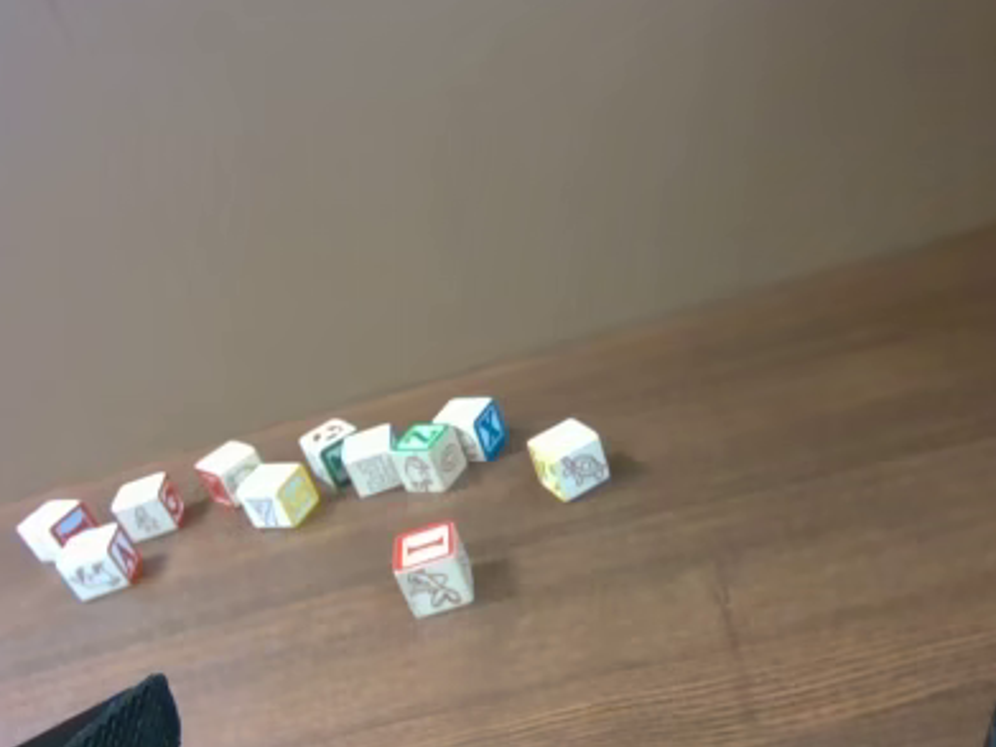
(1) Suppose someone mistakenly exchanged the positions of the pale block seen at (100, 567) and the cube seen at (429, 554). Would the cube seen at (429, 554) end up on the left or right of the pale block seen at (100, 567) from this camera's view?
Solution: left
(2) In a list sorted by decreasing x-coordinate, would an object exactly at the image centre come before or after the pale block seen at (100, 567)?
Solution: before
